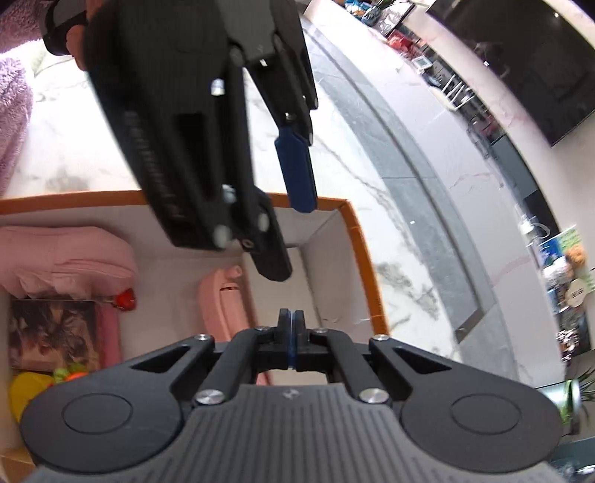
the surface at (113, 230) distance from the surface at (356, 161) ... 39 centimetres.
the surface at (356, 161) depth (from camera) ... 46 centimetres.
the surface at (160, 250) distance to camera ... 24 centimetres.
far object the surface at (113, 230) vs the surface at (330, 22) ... The surface at (330, 22).
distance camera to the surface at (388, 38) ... 156 centimetres.
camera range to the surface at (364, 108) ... 143 centimetres.
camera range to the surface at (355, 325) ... 22 centimetres.
